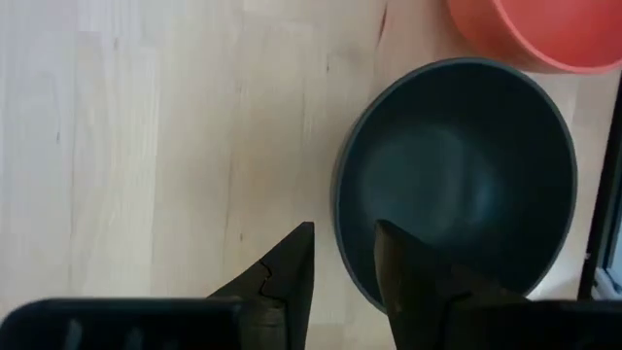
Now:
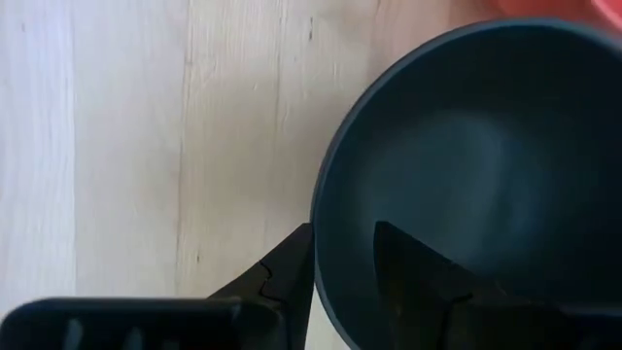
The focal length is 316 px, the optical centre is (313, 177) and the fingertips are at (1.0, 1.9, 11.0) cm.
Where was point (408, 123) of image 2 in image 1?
[400, 132]
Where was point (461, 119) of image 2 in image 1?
[436, 130]
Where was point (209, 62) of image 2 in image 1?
[253, 88]
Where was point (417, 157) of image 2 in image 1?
[408, 158]
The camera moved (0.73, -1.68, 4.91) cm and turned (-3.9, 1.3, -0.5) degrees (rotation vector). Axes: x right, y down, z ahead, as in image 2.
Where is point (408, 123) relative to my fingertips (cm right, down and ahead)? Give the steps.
Same point in image 1: (400, 132)
Lens distortion: small, but the shift is too small to rely on once the turn is undone
Estimated depth ≈ 14.1 cm
Right of the camera = (x − centre x) × depth ÷ focal length = (408 − 313) × 14.1 ÷ 316 = 4.2 cm
Down from the camera = (y − centre y) × depth ÷ focal length = (123 − 177) × 14.1 ÷ 316 = -2.4 cm
Offset = (right, down, depth) − fingertips = (4.2, -2.4, 14.1) − (1.0, 1.9, 11.0) = (3.2, -4.3, 3.1) cm
Between the fingers? no
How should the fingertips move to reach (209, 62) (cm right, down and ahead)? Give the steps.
Same point in image 1: (253, 88)
Lens distortion: small
With the camera's turn undone = (253, 88) rotated by (3.9, -1.3, 0.5) degrees = (245, 63)
Disparity in x = 245 − 209 = 36 px
Pixels from centre = 245 − 313 = -68 px
Depth = (focal length × move right − pixels from centre × move ahead) ÷ disparity = (316 × 0.73 − (-68) × 4.91) ÷ 36 = (230.68 − (-333.88)) ÷ 36 = 564.56 ÷ 36 = 15.7 cm
Right of the camera = (x − centre x) × depth ÷ focal length = (209 − 313) × 15.7 ÷ 316 = -5.2 cm
Down from the camera = (y − centre y) × depth ÷ focal length = (62 − 177) × 15.7 ÷ 316 = -5.7 cm
Offset = (right, down, depth) − fingertips = (-5.2, -5.7, 15.7) − (1.0, 1.9, 11.0) = (-6.2, -7.6, 4.7) cm
Between the fingers? no
